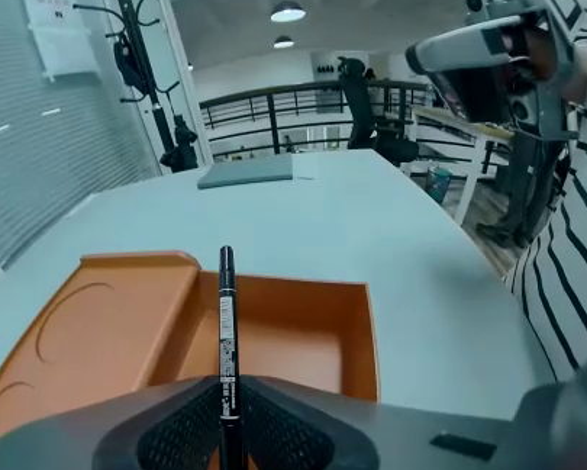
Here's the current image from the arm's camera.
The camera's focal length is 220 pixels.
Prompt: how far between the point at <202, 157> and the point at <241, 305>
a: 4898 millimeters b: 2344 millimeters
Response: b

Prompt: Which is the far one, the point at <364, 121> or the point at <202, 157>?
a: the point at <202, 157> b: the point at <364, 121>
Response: a

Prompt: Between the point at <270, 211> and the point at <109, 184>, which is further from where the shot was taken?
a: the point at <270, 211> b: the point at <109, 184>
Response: b

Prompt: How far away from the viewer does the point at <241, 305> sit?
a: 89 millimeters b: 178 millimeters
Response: b

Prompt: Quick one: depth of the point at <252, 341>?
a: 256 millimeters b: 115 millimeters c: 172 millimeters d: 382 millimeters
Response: c

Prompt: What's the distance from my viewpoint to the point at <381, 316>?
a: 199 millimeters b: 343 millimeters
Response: a

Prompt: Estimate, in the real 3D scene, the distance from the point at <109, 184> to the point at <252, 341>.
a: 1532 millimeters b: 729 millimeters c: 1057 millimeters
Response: c

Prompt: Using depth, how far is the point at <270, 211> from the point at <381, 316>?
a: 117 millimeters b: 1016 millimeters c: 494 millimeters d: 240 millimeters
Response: d

